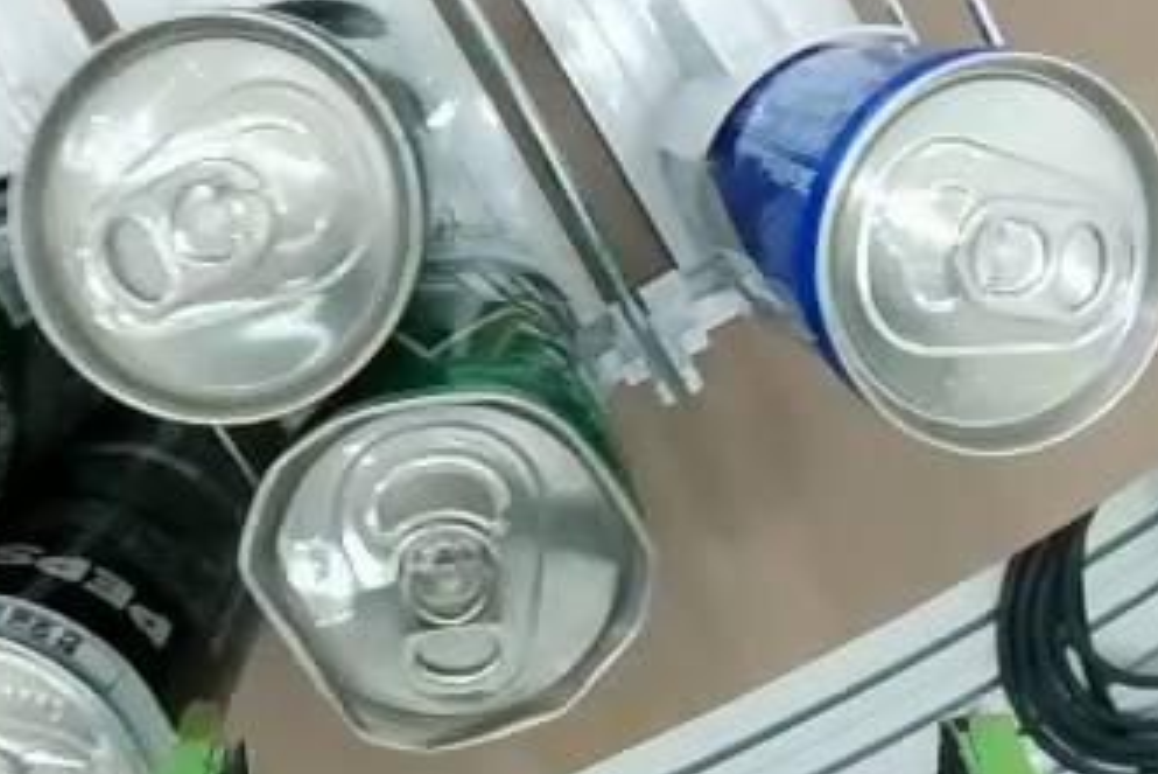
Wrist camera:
[INFO] width across the can located at [218, 215]: 0.05m
